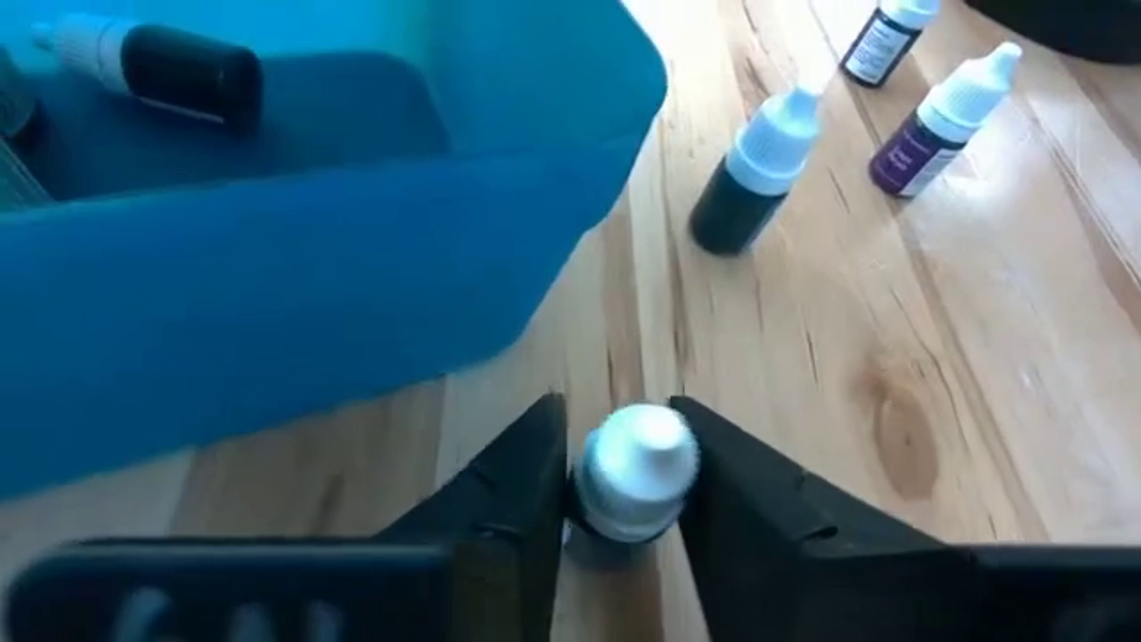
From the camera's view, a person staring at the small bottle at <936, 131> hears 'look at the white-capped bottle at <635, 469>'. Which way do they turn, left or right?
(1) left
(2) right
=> 1
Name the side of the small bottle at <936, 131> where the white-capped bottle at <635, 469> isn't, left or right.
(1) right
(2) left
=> 1
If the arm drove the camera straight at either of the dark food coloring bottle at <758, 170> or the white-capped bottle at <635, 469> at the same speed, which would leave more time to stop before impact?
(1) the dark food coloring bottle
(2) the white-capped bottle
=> 1
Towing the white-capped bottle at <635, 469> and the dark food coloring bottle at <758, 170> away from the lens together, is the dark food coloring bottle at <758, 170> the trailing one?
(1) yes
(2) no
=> 2
